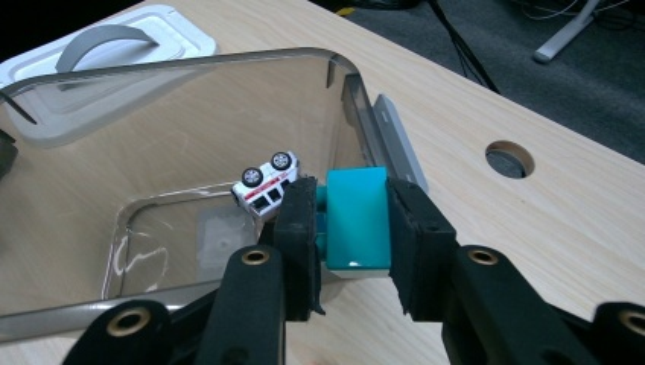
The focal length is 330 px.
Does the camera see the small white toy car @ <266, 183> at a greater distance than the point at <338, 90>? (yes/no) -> Yes
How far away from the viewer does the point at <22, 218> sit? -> 27.1 cm
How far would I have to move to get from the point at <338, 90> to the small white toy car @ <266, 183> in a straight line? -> 9.5 cm
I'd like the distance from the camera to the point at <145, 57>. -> 41.4 cm
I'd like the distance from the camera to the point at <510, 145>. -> 35.7 cm
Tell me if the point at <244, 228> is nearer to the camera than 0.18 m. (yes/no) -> No
